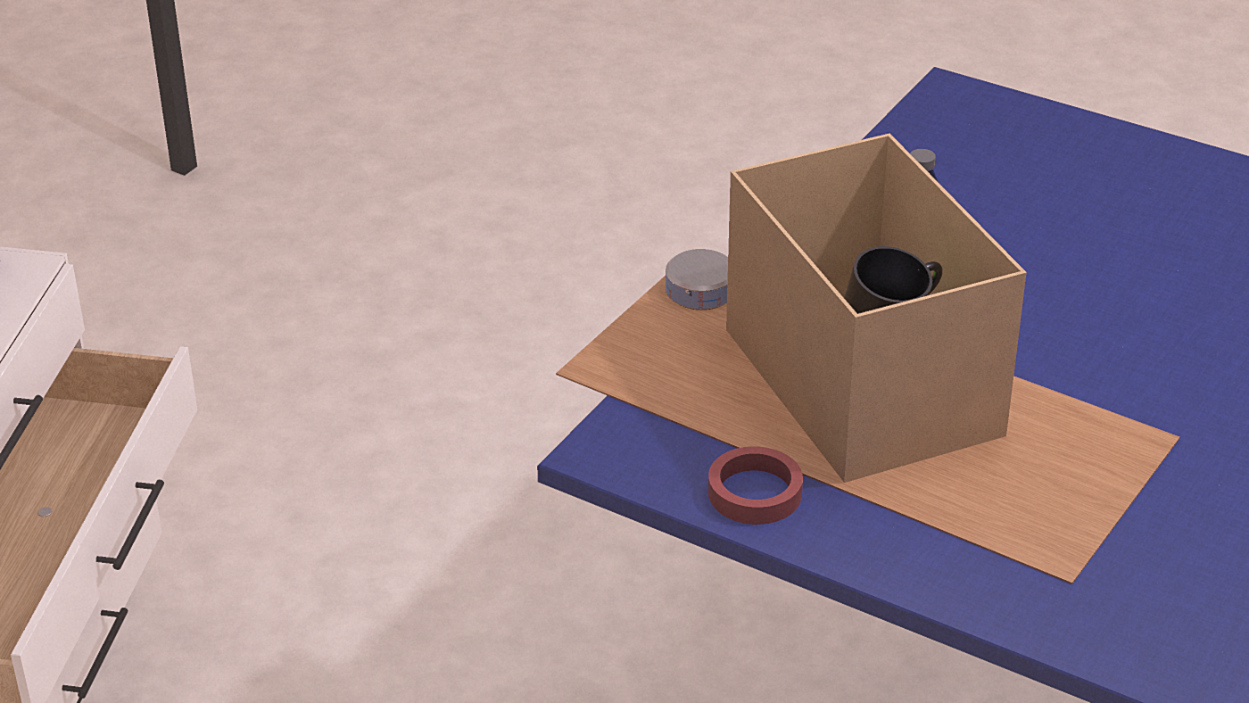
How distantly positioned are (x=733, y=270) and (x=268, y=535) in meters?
1.272

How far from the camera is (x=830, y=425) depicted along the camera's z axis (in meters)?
2.455

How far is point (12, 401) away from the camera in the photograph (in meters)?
2.982

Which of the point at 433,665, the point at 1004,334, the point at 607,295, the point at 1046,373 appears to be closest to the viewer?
the point at 1004,334

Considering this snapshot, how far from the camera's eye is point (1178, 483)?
2457mm

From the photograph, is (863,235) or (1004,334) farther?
(863,235)

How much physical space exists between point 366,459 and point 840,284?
1282 millimetres

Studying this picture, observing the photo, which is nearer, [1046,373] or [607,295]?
[1046,373]

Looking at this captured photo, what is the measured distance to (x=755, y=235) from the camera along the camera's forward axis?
2.522 metres

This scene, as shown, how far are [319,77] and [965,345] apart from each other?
260.1 cm

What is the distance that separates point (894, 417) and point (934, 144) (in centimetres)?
68.0

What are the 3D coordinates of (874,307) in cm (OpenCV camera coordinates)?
(26.2, -4.6, 239.7)

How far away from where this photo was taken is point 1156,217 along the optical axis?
112.85 inches

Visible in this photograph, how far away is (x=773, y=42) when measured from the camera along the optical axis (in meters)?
4.855

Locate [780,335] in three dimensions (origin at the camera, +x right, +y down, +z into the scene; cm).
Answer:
(17.2, -1.7, 252.5)

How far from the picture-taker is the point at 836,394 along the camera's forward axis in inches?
95.21

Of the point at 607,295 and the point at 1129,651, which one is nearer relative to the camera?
the point at 1129,651

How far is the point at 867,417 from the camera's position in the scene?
2.413 m

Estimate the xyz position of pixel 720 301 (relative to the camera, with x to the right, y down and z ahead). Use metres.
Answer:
(0.113, -0.058, 2.705)

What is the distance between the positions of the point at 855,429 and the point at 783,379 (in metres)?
0.155

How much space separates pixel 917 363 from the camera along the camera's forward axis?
2.398 m

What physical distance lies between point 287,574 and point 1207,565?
64.33 inches

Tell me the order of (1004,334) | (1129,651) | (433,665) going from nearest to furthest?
1. (1129,651)
2. (1004,334)
3. (433,665)
